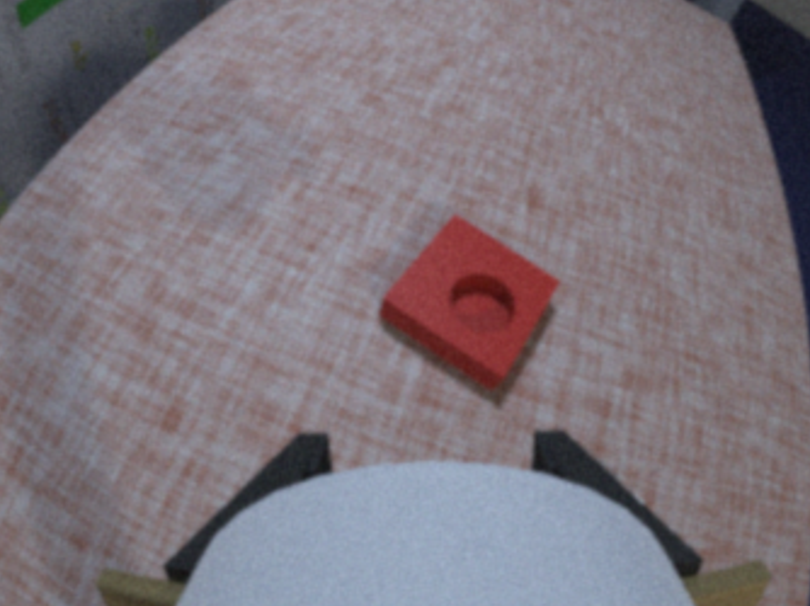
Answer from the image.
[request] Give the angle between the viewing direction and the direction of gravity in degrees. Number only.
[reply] 31
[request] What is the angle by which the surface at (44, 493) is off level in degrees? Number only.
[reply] 0
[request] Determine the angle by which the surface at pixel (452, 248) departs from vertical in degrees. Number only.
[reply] 90
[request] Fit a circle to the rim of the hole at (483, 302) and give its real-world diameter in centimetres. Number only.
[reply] 5
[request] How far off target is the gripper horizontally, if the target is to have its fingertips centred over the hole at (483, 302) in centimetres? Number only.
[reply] 16
